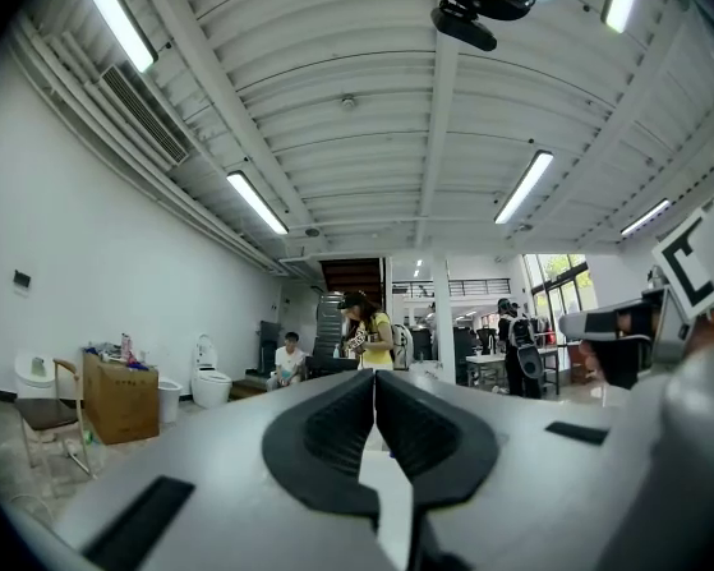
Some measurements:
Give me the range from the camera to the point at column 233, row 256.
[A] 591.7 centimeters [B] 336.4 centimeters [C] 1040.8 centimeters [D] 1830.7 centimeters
[B]
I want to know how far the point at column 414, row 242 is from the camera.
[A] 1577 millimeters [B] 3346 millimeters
[B]
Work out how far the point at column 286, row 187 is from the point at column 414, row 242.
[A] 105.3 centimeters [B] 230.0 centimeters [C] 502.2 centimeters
[B]
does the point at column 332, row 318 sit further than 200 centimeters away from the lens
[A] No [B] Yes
[B]
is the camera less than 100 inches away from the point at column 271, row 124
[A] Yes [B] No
[A]
